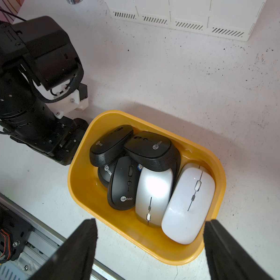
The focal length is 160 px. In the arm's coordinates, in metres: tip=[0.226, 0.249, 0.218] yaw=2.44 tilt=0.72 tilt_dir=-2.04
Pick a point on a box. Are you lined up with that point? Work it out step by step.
Box: at (87, 145)
Going straight down, the gripper lands at: (174, 199)
Offset right in the image ≈ -0.161 m
Offset up in the image ≈ 0.084 m
Image right, in the arm's axes = (cos(yaw), sin(yaw)) = (cos(2.44), sin(2.44)) = (-0.764, 0.645)
Image up, in the arm's axes = (-sin(yaw), cos(yaw)) = (-0.645, -0.764)
Move = offset right × image right + offset up × image up = -0.161 × (-0.764, 0.645) + 0.084 × (-0.645, -0.764) = (0.069, -0.168) m
New position = tip + move = (0.226, 0.249) + (0.069, -0.168) = (0.295, 0.081) m
Distance to move = √(0.069² + (-0.168)²) = 0.182 m
Lined up (within 0.02 m)? 0.182 ≥ 0.02, so no
